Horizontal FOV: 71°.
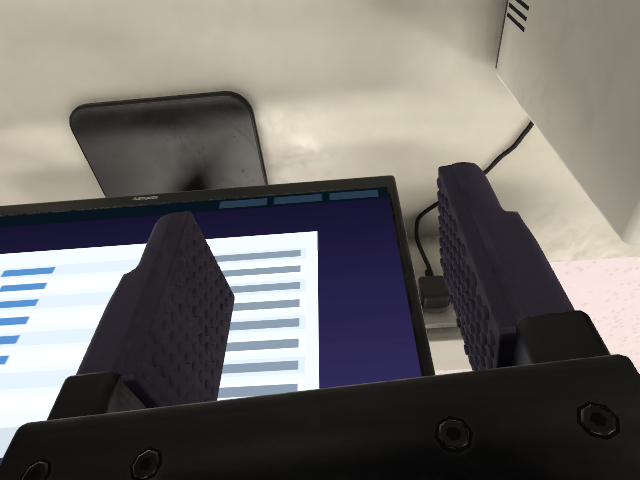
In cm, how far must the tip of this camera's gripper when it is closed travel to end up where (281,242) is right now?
28.8

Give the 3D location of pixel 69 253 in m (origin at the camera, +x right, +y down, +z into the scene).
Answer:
(-0.243, 0.013, 0.433)

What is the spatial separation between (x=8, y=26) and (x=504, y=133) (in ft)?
1.903

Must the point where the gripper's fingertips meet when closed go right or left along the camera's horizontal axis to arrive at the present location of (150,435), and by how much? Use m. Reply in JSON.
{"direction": "left", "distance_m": 0.027}

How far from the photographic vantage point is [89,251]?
432 millimetres

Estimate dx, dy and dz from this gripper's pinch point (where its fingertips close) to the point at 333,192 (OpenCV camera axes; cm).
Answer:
(1.3, -4.9, 32.9)

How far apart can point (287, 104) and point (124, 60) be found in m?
0.188

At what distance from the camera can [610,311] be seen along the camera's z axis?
7.341 ft

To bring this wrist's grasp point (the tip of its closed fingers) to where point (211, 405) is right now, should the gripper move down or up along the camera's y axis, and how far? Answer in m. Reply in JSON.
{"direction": "down", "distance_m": 0.026}

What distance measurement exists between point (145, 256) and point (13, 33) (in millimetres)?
519

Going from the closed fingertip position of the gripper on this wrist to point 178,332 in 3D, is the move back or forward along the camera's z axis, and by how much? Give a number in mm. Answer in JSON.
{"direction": "back", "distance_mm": 26}

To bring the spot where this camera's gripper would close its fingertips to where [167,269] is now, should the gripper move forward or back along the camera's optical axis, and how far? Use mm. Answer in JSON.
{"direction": "back", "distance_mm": 25}

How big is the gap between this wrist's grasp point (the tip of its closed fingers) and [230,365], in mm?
233

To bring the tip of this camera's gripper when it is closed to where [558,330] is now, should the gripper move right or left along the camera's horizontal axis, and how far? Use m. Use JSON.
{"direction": "right", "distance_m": 0.037}

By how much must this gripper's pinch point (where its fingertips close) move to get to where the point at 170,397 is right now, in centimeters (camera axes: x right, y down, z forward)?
(-3.3, 3.4, -3.5)

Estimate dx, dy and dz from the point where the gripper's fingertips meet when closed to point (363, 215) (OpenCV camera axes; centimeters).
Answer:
(4.1, -2.4, 30.1)

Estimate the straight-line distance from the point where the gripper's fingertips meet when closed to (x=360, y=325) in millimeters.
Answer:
228

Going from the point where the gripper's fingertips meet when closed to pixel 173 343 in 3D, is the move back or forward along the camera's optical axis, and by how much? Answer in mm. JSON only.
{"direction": "back", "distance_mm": 30}

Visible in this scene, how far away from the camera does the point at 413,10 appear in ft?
1.534

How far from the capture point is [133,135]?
550mm
